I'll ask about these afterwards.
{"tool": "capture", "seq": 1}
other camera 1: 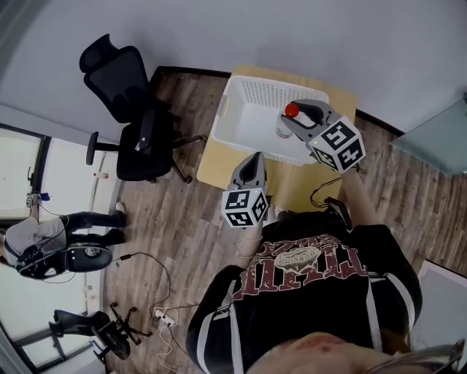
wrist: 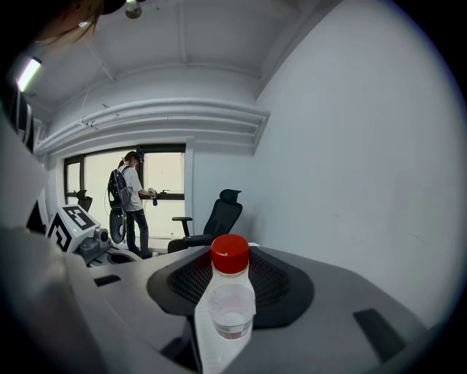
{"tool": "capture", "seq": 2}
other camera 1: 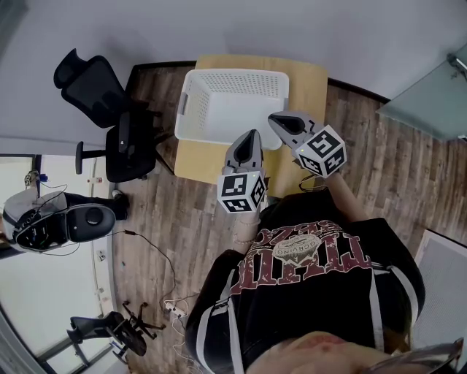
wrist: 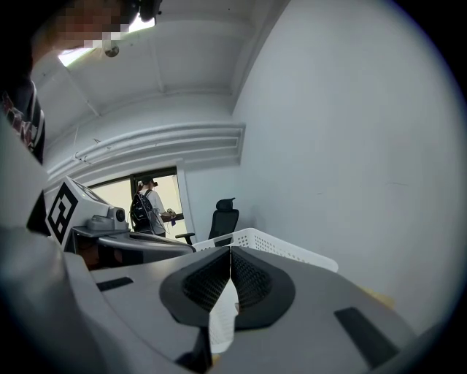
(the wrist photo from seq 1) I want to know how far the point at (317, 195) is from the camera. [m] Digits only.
0.63
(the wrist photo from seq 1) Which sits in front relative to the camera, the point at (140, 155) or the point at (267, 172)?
point at (267, 172)
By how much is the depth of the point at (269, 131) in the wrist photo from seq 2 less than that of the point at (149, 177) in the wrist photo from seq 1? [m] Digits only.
0.69
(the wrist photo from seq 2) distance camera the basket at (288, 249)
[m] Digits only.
0.26
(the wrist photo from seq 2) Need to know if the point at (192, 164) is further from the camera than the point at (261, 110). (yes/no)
yes
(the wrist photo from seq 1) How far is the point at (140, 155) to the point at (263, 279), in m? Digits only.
2.24
